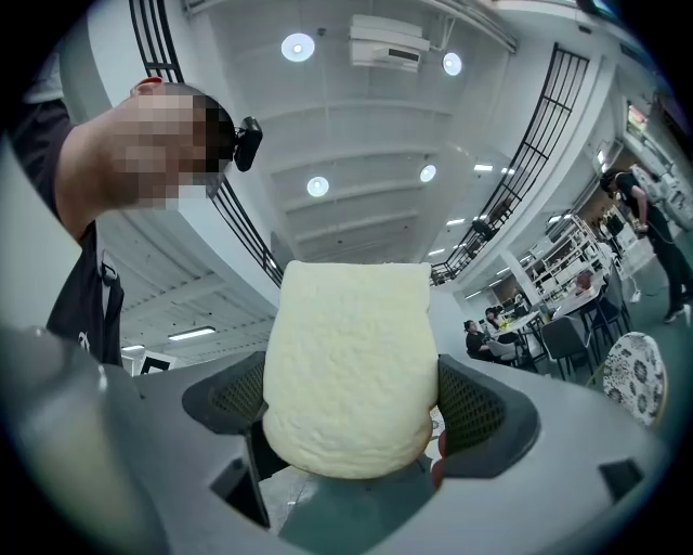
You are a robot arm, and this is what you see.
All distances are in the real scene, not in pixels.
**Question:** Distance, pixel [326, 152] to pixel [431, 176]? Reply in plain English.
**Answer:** Measured in 3D, the distance from pixel [326, 152] to pixel [431, 176] is 3.00 m.

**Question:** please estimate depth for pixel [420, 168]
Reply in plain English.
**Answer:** Pixel [420, 168] appears at a camera distance of 5.02 m.

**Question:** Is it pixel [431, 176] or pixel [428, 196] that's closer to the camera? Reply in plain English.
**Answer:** Looking at pixel [431, 176] and pixel [428, 196], what sits nearer the lens is pixel [431, 176].

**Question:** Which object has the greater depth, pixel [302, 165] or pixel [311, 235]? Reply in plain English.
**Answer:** Between pixel [311, 235] and pixel [302, 165], the one that lies farther from the camera is pixel [311, 235].

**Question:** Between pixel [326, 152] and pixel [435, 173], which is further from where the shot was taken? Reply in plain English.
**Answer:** Ranking pixel [435, 173] and pixel [326, 152] by depth, the farther comes out as pixel [435, 173].

